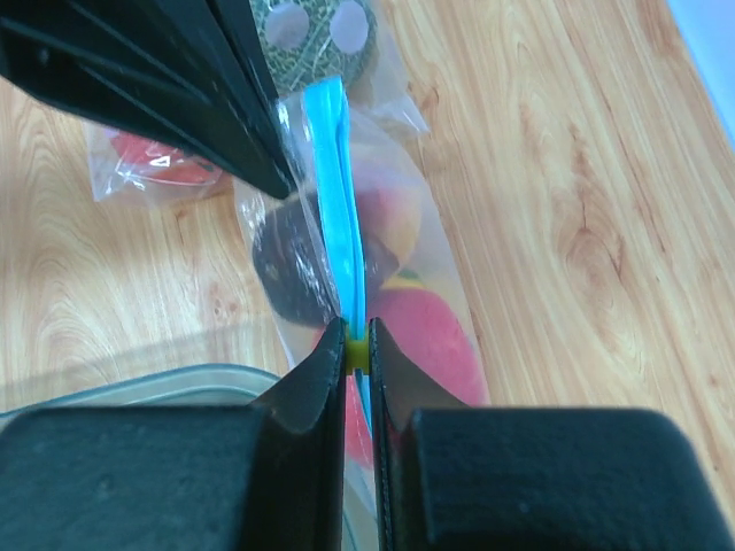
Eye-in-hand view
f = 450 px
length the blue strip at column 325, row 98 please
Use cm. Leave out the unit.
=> 7.1
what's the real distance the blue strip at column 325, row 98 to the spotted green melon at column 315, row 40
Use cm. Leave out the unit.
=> 15.4
